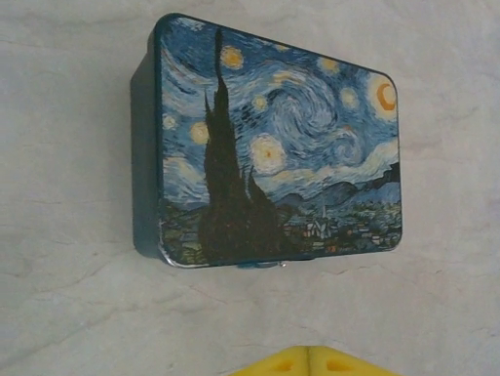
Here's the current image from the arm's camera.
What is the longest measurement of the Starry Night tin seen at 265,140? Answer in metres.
0.181 metres

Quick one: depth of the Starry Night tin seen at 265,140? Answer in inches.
8.6 inches

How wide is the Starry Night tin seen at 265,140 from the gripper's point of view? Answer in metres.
0.127 metres

